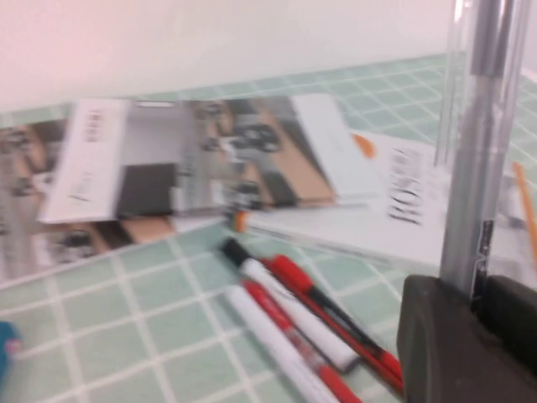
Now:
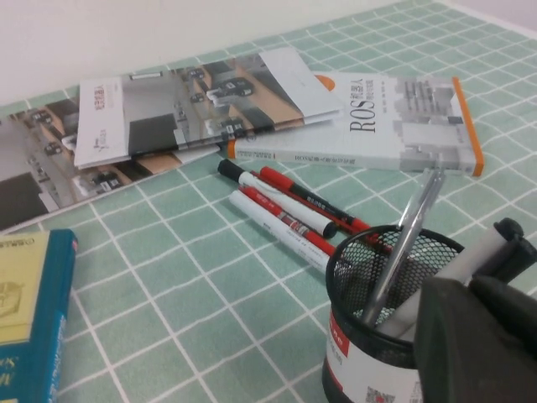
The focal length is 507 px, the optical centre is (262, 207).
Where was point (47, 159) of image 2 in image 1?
[11, 203]
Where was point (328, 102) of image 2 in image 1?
[367, 179]
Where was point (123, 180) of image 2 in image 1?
[99, 247]
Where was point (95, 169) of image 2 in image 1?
[67, 226]
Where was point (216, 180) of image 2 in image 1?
[215, 261]
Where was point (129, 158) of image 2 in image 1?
[111, 218]
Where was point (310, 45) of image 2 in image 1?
[349, 91]
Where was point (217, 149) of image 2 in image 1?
[223, 218]
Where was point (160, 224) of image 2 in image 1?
[132, 322]
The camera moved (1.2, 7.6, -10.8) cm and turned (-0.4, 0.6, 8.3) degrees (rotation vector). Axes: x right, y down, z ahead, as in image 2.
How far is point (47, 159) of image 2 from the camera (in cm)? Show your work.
Same point in image 1: (11, 203)
Lens distortion: small
With the camera's turn undone = (11, 203) rotated by (0.4, -0.6, -8.3) degrees = (6, 236)
Disparity in y = 236 - 159 = 77 px
Pixels from centre = 236 - 207 = 29 px
Depth = (focal length * move down - pixels from centre * move ahead) / disparity = (507 * 7.6 - 29 * (-10.8)) / 77 = (3853.2 - (-313.2)) / 77 = 4166.4 / 77 = 54.1 cm
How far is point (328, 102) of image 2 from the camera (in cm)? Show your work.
Same point in image 1: (367, 179)
Lens distortion: small
With the camera's turn undone = (367, 179) rotated by (0.4, -0.6, -8.3) degrees = (356, 161)
Disparity in y = 161 - 102 = 59 px
Pixels from centre = 161 - 207 = -46 px
Depth = (focal length * move down - pixels from centre * move ahead) / disparity = (507 * 7.6 - (-46) * (-10.8)) / 59 = (3853.2 - 496.8) / 59 = 3356.4 / 59 = 56.9 cm
